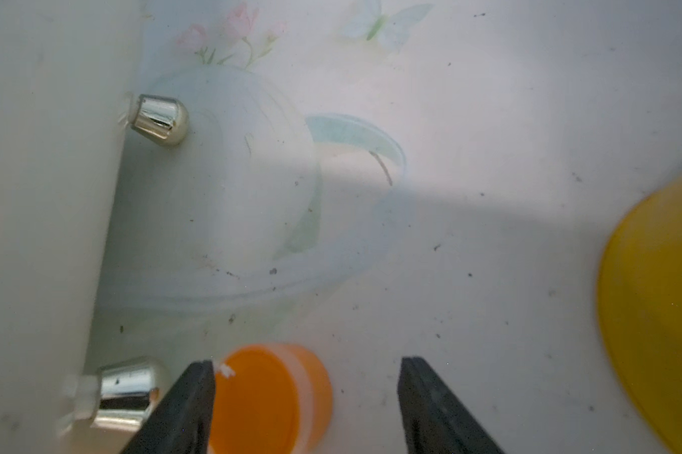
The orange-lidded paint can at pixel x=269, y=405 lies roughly 0.5 in from the fingertips.
